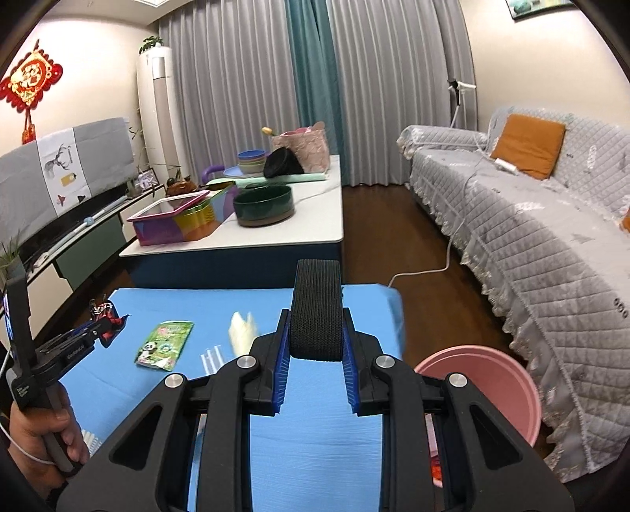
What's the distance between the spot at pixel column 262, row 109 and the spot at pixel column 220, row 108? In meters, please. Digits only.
0.43
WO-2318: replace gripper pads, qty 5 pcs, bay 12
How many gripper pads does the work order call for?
It calls for 5 pcs.
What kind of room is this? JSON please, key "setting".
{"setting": "living room"}
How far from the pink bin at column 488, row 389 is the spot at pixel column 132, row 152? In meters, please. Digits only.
2.30
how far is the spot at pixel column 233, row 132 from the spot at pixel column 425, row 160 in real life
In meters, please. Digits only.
1.74
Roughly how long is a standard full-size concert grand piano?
About 2.7 m (9 ft)
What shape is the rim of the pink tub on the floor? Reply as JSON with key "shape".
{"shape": "round"}
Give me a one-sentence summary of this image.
A living room seen from a gripper camera, with black gripper arms in front, a blue-covered table with a few small items, a white-topped table behind it and a quilted sofa on the right.
